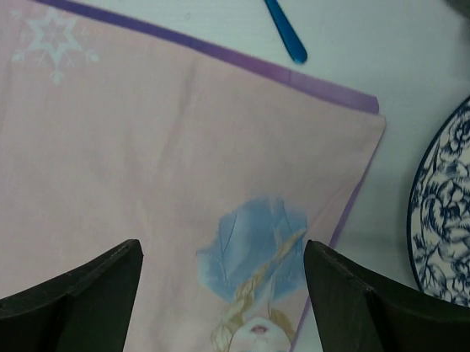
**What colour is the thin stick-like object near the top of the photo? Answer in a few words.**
Dark blue

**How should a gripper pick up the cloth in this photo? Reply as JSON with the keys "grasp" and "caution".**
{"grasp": "pinch a free edge or corner of the cloth and lift slowly", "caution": "keep clear of the round item on the right so it isn't knocked"}

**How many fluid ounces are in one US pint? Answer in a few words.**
16 US fluid ounces

**Left of the end effector or right of it, where's the patterned plate near (x=460, y=210)?**
Right.

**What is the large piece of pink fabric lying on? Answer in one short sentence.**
The pink fabric is lying on a white surface.

**Am I to the right of the white snowflake near (x=54, y=35), meaning I should slide left? (Y/N)**
Y.

